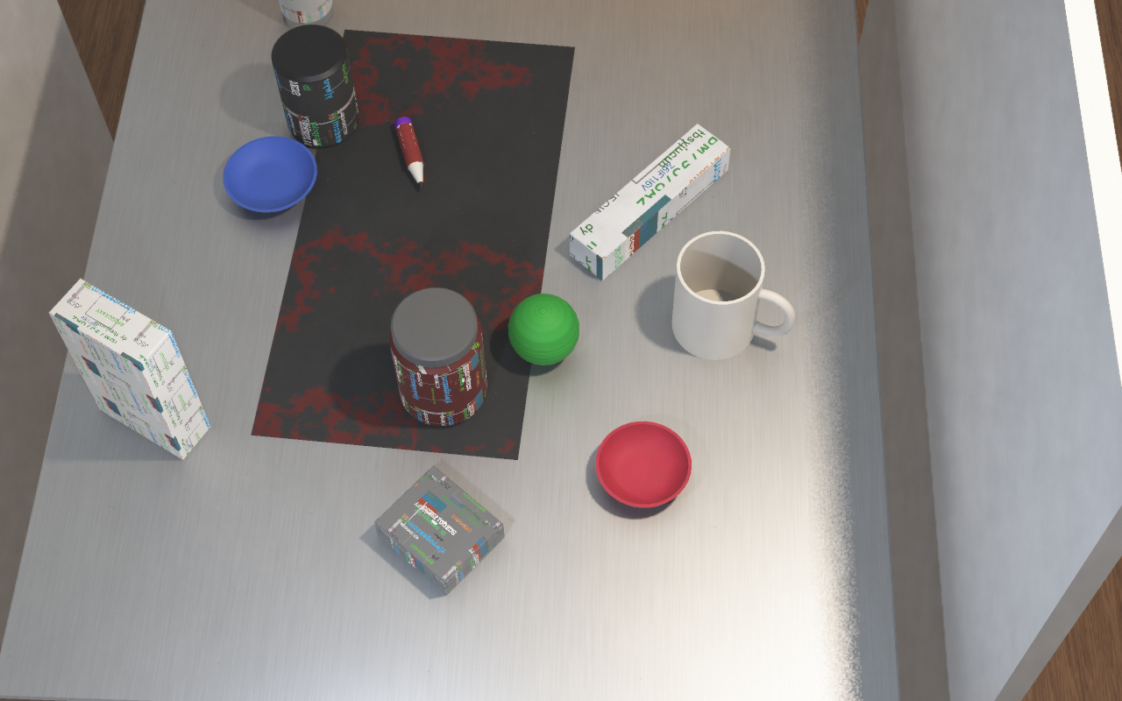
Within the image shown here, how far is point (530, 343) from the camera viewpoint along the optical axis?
4.978 feet

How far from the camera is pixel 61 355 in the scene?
7.103 ft

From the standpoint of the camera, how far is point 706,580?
145.3cm

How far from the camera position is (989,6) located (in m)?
1.370

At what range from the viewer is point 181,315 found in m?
1.598

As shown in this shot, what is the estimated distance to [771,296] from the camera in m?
1.499

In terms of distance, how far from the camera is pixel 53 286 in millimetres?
2124

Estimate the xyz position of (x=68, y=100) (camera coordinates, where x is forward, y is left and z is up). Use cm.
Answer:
(216.3, 64.1, 32.6)

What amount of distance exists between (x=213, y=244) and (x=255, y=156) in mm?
106

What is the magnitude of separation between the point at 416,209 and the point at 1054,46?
70.1cm

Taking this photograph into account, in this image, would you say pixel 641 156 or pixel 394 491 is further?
pixel 641 156

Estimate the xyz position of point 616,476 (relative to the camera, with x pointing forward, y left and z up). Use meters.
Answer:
(1.500, -0.050, -0.114)

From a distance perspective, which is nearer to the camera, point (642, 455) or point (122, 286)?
point (642, 455)

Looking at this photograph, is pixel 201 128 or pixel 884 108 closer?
pixel 201 128

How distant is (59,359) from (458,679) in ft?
3.190

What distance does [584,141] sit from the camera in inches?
66.88

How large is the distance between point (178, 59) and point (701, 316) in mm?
654
